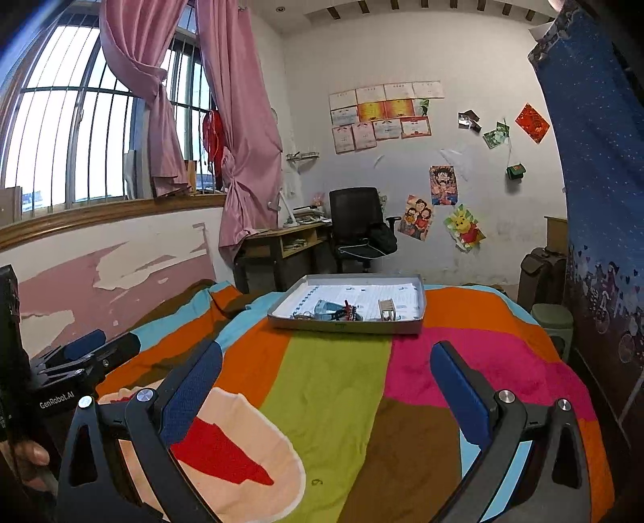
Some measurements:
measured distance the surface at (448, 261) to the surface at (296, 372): 2063 millimetres
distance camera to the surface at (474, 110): 1615 millimetres
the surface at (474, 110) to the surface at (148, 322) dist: 2859 millimetres
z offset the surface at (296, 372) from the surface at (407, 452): 180 millimetres
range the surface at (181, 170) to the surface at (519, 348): 1452 millimetres
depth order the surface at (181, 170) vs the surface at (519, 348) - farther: the surface at (181, 170)
